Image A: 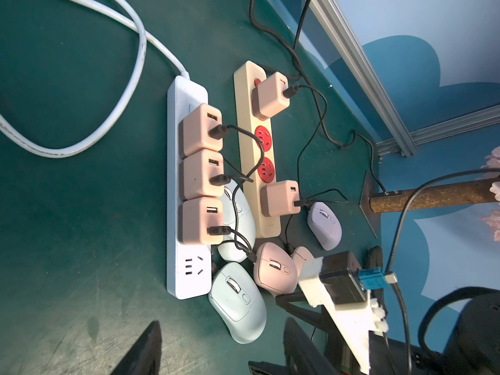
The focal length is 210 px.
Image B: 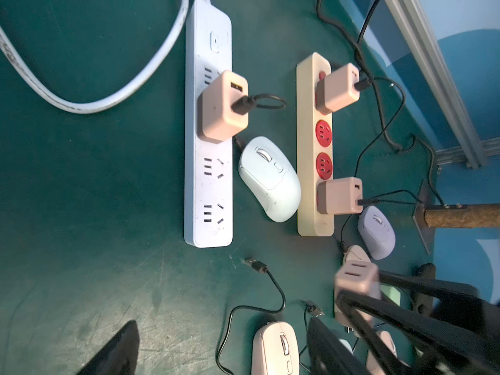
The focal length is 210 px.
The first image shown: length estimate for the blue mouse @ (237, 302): 4 inches
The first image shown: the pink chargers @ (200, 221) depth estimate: 7 inches
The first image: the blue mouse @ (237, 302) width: 2 inches
